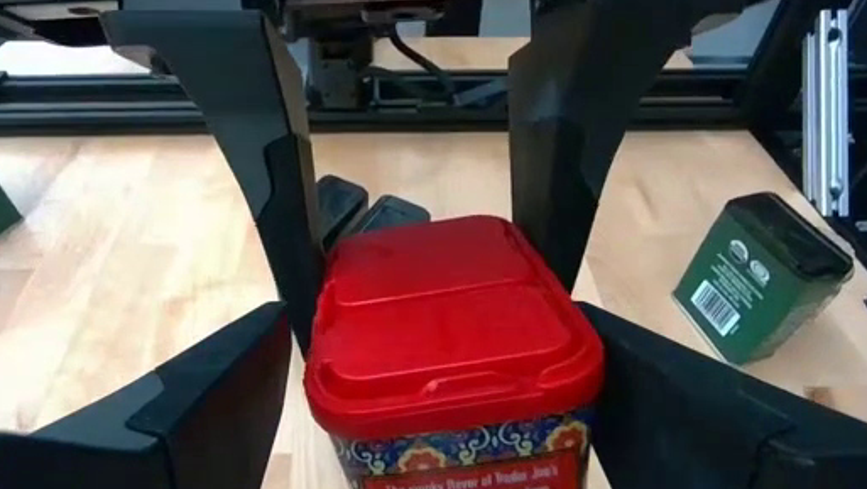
Query: Compared to 0.19 m, is the dark green box located at 768,273 wider?
Result: no
Query: Range to the red-lidded tin?
Result: 0.082 m
Query: How far into the scene is the dark green box located at 768,273, counting from the camera?
Result: 0.277 m
Query: For the log: distance between the dark green box located at 768,273 and the red-lidded tin located at 457,357?
Result: 0.272 m
